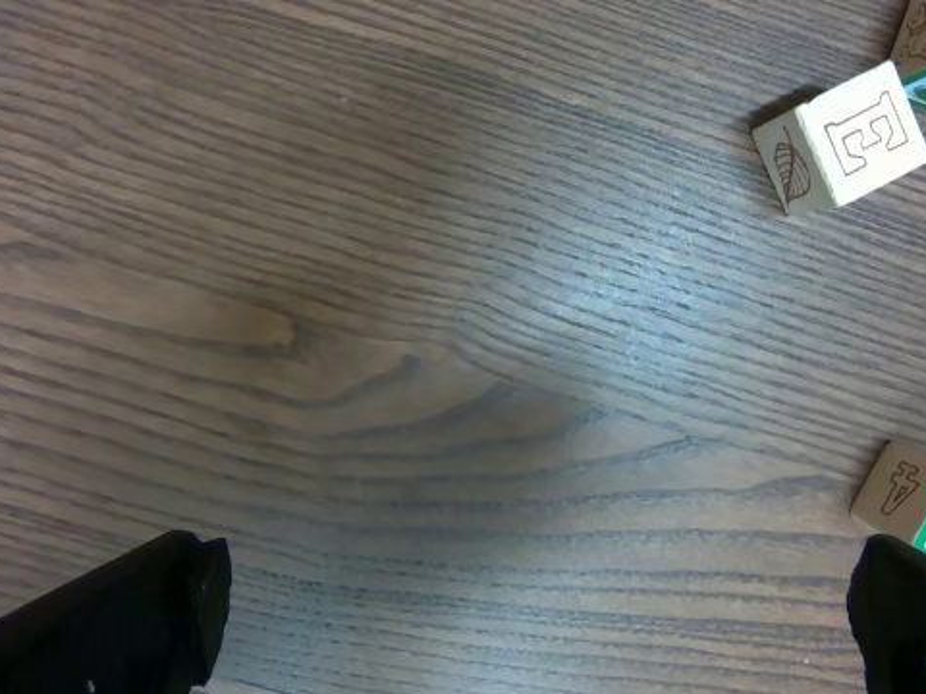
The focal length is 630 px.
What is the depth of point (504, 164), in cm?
19.6
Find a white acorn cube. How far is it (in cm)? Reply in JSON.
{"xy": [842, 145], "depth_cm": 17.2}
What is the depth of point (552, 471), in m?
0.206
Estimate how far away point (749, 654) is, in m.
0.216
